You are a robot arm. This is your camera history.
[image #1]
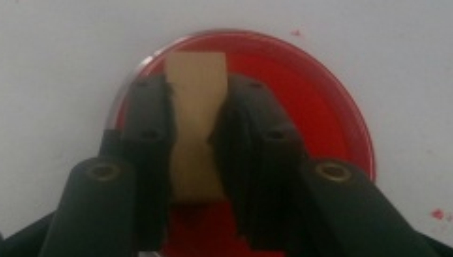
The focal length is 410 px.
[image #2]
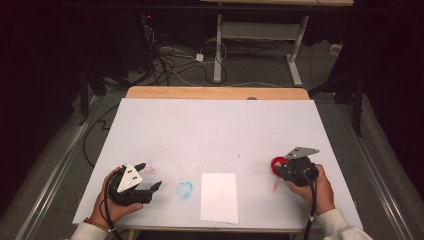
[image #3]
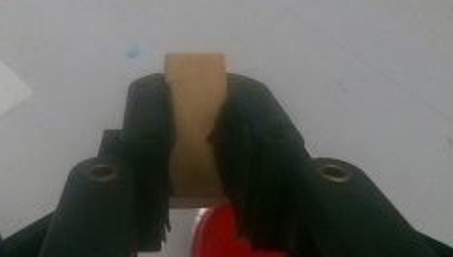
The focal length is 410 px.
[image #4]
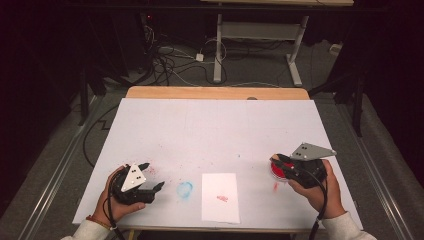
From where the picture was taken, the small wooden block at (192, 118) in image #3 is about 4.0 inches away.
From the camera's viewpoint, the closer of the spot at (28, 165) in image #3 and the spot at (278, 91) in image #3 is the spot at (28, 165) in image #3.
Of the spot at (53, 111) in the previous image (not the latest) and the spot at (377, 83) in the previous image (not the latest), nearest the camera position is the spot at (53, 111) in the previous image (not the latest).
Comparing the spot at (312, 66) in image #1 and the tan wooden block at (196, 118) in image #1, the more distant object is the spot at (312, 66) in image #1.
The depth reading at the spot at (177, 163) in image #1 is 3.8 inches.
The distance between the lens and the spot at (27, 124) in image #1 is 4.7 inches.
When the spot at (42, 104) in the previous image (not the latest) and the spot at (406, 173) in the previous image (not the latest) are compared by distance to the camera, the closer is the spot at (42, 104) in the previous image (not the latest).
